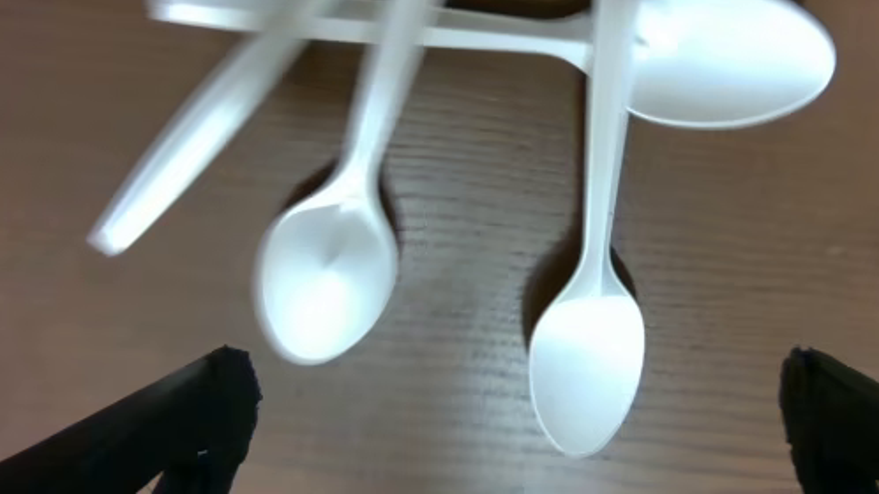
Compared with the jaws, is the white utensil at pixel x=325, y=274 on the left or the right?
Answer: Left.
Measure how far the white spoon at pixel x=588, y=336 is from the gripper's fingertips. Answer in mm. No need to be exact. Spell it out.
Answer: Seventy-eight millimetres.
Tell me the along-axis distance from the gripper's tips to the white utensil at pixel x=325, y=274. Answer in mm. No need to be exact. Spell it out.
Answer: Fifty-six millimetres.
